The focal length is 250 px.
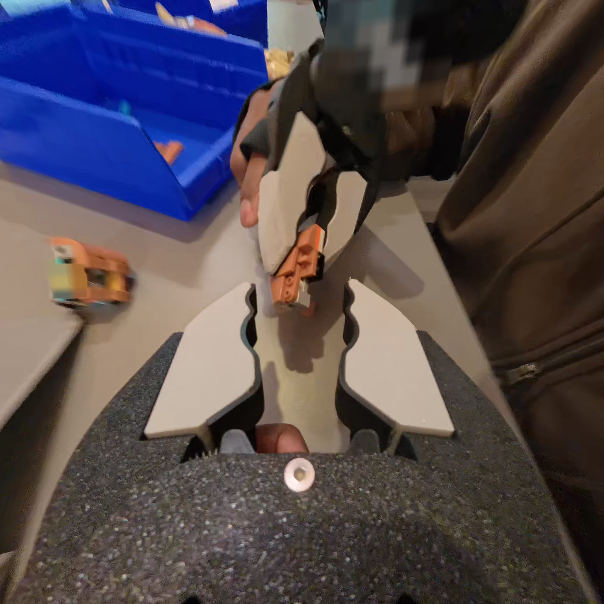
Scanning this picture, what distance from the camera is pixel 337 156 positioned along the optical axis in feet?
0.592

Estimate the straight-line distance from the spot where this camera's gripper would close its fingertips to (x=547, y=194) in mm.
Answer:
183

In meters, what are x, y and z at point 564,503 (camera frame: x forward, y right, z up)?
(0.163, 0.169, -0.130)

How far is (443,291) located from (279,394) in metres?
0.187

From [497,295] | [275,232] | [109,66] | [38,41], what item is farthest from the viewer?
[109,66]

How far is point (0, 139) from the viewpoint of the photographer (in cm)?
26.7

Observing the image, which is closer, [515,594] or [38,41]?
[515,594]

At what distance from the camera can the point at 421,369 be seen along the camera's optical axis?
7.7cm

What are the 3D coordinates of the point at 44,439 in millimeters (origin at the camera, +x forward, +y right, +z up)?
(167, -169, -91)

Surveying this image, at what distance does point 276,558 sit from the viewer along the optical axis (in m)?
0.040

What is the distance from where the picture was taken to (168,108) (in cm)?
37.9

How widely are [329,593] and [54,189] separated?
42.1 cm

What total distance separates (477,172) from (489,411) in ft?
0.803

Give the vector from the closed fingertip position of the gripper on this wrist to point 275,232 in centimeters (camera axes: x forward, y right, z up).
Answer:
(0.1, -1.5, 3.0)

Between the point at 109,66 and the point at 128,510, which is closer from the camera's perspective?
the point at 128,510

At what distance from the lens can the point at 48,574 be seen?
1.62 inches

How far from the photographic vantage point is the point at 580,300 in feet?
0.515

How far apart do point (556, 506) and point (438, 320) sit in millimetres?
142

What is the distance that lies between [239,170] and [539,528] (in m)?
0.204

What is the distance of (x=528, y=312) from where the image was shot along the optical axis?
0.615ft

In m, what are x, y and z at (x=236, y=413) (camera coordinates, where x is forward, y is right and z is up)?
(0.068, -0.018, -0.030)

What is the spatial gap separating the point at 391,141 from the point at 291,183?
0.696 feet

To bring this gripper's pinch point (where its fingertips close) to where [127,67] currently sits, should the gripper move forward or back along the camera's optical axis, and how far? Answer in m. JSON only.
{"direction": "forward", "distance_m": 0.208}

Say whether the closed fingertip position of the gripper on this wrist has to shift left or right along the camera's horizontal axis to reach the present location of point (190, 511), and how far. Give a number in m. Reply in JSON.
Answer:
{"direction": "left", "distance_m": 0.019}

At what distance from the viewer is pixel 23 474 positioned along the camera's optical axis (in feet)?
0.513

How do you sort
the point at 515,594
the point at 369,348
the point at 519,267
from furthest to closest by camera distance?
the point at 519,267 → the point at 369,348 → the point at 515,594

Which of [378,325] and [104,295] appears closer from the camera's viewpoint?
[378,325]
